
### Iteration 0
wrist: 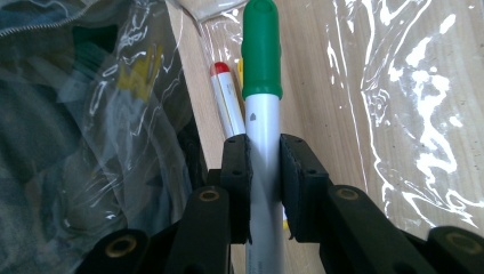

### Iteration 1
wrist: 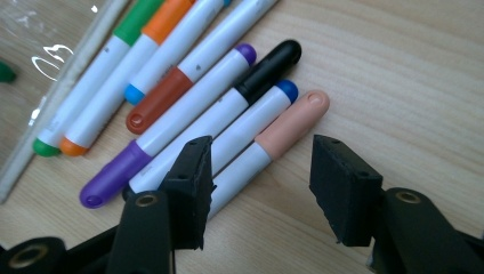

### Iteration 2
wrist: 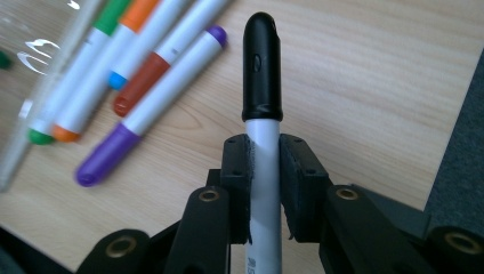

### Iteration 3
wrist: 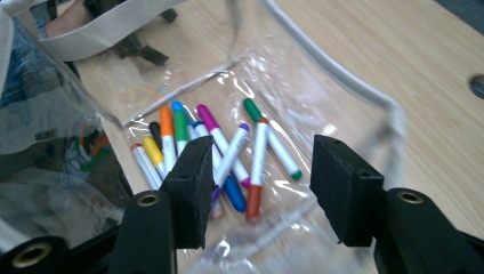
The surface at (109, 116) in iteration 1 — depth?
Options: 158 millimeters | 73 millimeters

158 millimeters

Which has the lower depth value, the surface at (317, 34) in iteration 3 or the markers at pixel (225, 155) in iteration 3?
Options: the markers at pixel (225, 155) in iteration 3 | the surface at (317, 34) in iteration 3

the markers at pixel (225, 155) in iteration 3

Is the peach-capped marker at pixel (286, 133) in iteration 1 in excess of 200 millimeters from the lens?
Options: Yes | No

No

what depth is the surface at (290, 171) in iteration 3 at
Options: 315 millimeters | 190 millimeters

315 millimeters

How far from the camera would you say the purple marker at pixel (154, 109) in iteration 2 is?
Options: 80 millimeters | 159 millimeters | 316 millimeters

159 millimeters

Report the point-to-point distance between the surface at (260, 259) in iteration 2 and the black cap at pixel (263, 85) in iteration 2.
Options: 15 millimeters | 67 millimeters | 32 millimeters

67 millimeters

